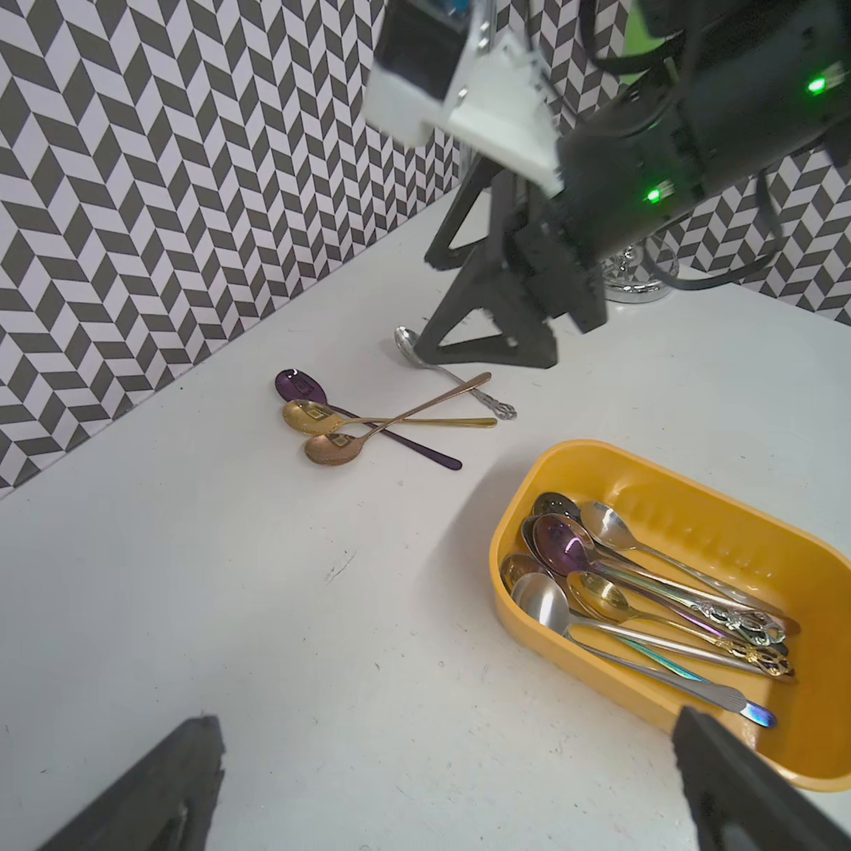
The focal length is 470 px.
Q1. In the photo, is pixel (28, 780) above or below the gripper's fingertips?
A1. Below

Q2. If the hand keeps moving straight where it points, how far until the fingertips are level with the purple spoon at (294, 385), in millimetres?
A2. About 407 millimetres

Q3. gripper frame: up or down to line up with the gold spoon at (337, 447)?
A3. Down

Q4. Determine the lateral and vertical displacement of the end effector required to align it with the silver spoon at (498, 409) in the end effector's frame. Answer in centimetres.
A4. 8.9 centimetres to the right, then 10.0 centimetres down

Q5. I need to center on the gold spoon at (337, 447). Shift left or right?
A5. Left

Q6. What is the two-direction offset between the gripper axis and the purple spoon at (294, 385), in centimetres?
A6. 12.2 centimetres to the left, then 8.0 centimetres down

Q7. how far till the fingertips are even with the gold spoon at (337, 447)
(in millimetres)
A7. About 337 millimetres

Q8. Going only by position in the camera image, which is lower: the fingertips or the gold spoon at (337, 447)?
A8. The fingertips

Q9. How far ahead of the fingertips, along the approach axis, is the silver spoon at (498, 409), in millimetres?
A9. About 395 millimetres

